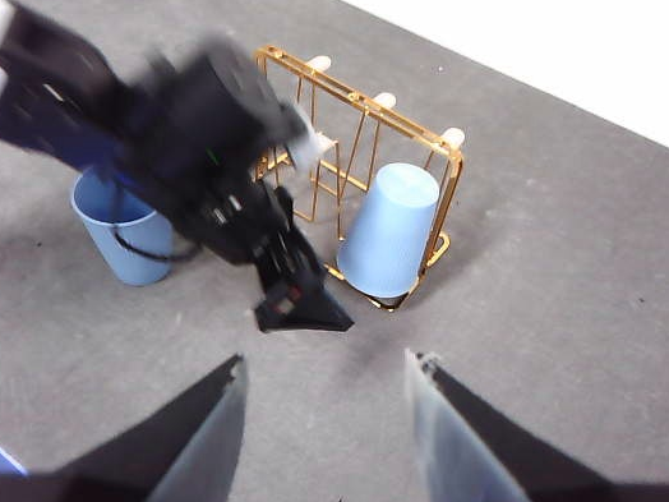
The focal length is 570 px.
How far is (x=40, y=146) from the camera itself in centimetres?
33.3

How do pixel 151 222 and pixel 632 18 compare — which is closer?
pixel 151 222

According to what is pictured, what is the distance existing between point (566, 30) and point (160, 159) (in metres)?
0.644

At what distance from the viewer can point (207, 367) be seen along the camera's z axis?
20.53 inches

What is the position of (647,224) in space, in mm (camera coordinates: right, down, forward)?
(374, -32, 688)

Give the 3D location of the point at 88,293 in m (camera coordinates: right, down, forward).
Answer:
(-0.236, 0.041, 0.556)

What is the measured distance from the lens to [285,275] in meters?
0.386

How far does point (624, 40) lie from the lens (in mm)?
737

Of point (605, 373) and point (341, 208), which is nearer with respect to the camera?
point (605, 373)

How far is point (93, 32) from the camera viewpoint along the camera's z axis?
80.2 centimetres

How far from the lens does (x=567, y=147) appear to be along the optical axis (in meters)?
0.760

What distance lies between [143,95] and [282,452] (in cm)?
30.6

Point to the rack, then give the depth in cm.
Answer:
[360,144], 72.0 cm

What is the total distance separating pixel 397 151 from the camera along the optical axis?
722 mm

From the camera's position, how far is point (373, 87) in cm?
79.7

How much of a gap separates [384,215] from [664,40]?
1.592ft

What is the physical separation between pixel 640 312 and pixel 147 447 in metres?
0.631

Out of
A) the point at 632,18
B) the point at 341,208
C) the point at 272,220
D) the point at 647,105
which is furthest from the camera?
the point at 647,105
